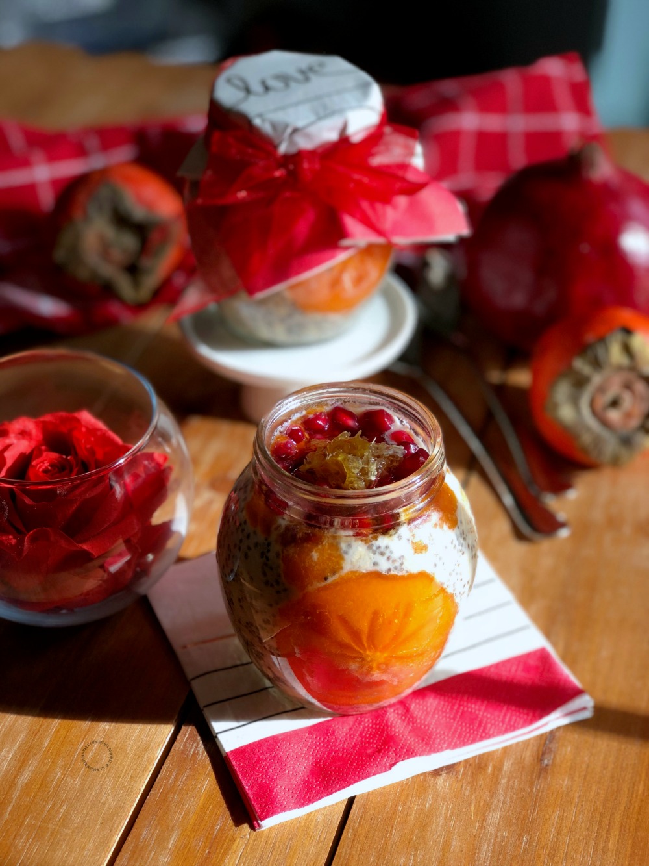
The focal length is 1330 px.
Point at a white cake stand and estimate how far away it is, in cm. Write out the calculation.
Location: (306, 360)
Edge pixels: (206, 366), (414, 329)
Size in the image = sqrt((414 - 206)**2 + (366 - 329)**2) = 211 px
Physical size ~ 9.1 cm
Distance from the camera = focal length * physical size / size in the image = 1330 * 9.1 / 211 = 57.4 cm
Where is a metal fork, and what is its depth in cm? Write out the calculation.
Location: (501, 479)
Edge pixels: (416, 295), (555, 536)
Size in the image = sqrt((555 - 416)**2 + (536 - 295)**2) = 278 px
Physical size ~ 11.7 cm
Distance from the camera = focal length * physical size / size in the image = 1330 * 11.7 / 278 = 56.0 cm
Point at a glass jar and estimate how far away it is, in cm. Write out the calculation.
Location: (346, 564)
Edge pixels: (336, 713), (357, 385)
Size in the image = sqrt((357 - 336)**2 + (713 - 385)**2) = 329 px
Physical size ~ 10.3 cm
Distance from the camera = focal length * physical size / size in the image = 1330 * 10.3 / 329 = 41.6 cm
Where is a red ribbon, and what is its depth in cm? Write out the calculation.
Location: (313, 171)
Edge pixels: (204, 171), (429, 178)
Size in the image = sqrt((429 - 204)**2 + (178 - 171)**2) = 225 px
Physical size ~ 8.7 cm
Distance from the camera = focal length * physical size / size in the image = 1330 * 8.7 / 225 = 51.4 cm
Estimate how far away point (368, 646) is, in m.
0.416
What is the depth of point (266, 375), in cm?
55.3
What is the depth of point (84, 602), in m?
0.461
